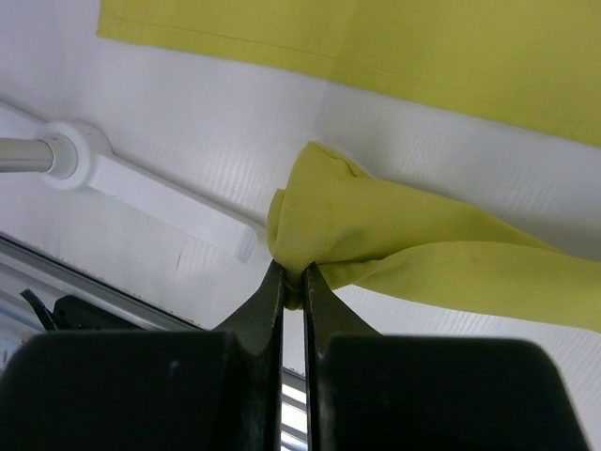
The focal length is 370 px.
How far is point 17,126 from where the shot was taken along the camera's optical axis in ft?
0.99

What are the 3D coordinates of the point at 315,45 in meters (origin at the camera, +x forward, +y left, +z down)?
(0.267, -0.011, -0.132)

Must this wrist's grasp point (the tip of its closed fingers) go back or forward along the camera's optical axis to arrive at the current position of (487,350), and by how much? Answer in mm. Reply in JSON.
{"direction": "back", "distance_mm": 115}

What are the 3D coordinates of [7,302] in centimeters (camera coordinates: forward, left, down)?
(36.6, 29.4, 7.5)

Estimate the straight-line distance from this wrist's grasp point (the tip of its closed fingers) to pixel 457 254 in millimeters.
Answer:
132

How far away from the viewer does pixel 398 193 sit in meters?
0.24

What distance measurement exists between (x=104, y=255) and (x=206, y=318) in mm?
111

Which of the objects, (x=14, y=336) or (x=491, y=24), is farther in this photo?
(x=14, y=336)

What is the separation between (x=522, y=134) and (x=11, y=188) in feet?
1.42

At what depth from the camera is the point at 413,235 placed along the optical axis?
0.23 meters

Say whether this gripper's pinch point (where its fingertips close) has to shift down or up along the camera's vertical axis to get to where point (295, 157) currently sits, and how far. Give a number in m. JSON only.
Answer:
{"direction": "up", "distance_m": 0.073}

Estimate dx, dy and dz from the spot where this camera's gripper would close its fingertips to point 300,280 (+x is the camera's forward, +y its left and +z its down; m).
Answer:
(-0.005, -0.003, 0.002)

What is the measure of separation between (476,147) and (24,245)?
0.41m

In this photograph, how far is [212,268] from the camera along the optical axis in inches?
12.61

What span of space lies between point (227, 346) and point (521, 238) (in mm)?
264

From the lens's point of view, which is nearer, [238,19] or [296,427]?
[238,19]

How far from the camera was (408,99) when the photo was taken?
10.32 inches

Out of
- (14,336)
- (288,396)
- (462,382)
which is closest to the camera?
(462,382)

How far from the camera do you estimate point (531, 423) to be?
31mm

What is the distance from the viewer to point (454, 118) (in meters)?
0.26

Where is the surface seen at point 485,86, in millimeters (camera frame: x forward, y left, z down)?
(251, -127, -96)

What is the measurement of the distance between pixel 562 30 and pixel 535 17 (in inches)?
0.73

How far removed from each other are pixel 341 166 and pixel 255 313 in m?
0.18

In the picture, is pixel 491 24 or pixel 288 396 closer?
pixel 491 24

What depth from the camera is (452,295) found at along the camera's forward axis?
23.7cm

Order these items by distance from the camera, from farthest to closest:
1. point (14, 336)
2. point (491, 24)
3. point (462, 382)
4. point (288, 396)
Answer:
point (14, 336)
point (288, 396)
point (491, 24)
point (462, 382)

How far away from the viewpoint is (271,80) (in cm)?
27.8
